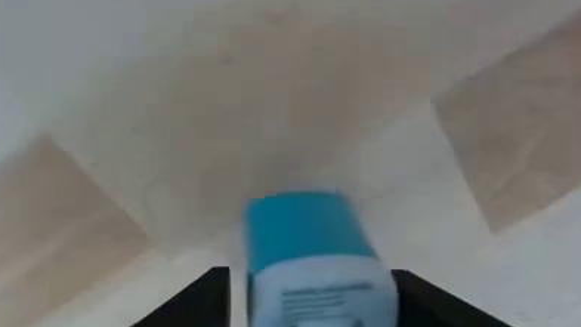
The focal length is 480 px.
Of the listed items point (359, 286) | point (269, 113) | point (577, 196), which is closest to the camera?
point (359, 286)

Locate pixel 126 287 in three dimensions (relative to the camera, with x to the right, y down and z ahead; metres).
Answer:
(-0.043, 0.032, 0.121)

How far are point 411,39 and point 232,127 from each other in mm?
43

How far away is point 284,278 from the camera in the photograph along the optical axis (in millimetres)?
85

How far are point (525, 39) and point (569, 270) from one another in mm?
74

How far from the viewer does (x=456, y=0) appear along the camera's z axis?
104 mm

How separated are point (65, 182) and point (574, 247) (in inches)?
5.42

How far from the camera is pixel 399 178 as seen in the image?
0.120 m

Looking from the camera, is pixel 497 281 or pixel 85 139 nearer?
pixel 85 139

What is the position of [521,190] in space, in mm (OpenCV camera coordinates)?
(60, 7, 127)

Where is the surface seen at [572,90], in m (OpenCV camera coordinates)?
(0.066, -0.017, 0.118)

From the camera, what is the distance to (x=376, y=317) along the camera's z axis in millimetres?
89

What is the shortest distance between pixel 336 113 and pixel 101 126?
0.051 metres

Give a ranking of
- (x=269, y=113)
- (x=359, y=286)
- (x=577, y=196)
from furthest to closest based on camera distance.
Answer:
(x=577, y=196), (x=269, y=113), (x=359, y=286)

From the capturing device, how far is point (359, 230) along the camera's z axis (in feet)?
0.327

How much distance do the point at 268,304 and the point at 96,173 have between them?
5.0 cm

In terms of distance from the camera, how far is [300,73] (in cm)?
10.5

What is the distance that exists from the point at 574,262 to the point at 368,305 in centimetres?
8.7

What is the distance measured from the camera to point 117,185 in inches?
4.27

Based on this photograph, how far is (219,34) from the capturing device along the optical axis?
0.324 ft

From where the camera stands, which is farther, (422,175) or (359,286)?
(422,175)

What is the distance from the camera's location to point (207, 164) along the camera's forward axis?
11.0 cm
